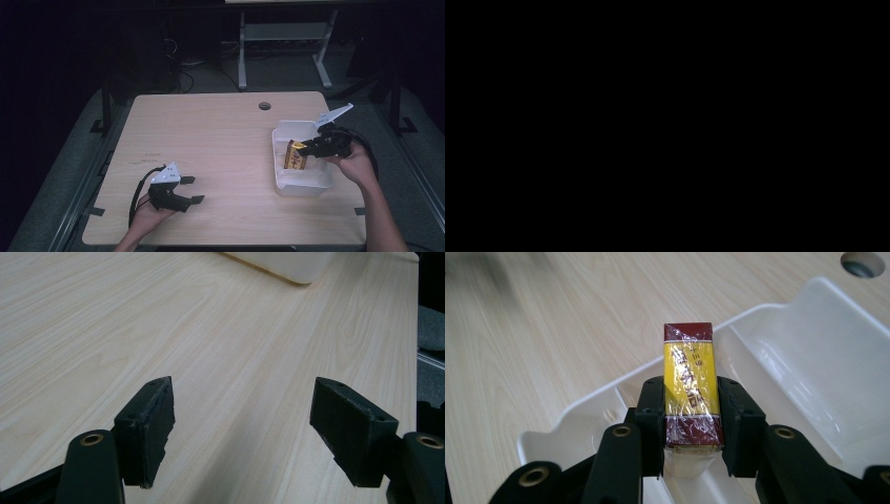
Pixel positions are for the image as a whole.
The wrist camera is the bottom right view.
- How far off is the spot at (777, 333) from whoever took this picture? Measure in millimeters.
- Approximately 225mm.
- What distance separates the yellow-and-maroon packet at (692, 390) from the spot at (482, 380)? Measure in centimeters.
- Looks like 28.3cm.
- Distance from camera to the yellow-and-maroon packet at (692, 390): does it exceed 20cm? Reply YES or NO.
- NO.
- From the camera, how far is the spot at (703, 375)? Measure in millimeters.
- Its depth is about 92mm.
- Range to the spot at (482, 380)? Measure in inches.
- I'd say 10.3in.
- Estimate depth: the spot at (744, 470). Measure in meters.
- Its depth is about 0.076m.
